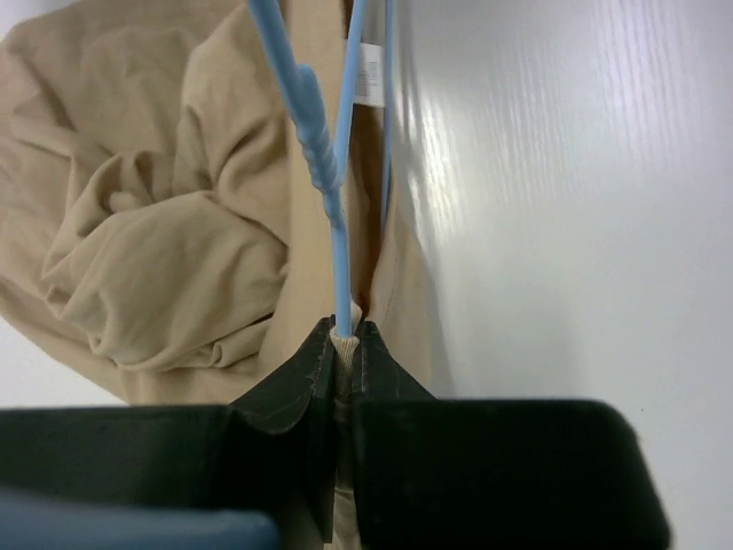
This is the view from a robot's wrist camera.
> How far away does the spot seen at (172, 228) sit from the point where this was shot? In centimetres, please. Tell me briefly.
22.0 cm.
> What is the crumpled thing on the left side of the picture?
It is a piece of tan cloth, which looks like a garment.
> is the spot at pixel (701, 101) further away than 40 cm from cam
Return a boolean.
False
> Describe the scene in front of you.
A light blue hanger extends from between your dark gripper jaws towards the top of the view. Crumpled tan cloth with a small white label lies around it on a smooth, pale surface. The right side of the surface is mostly bare and reflects some light.
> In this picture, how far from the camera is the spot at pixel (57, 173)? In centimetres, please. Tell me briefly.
27.7 cm, roughly.
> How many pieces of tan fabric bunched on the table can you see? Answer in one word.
One
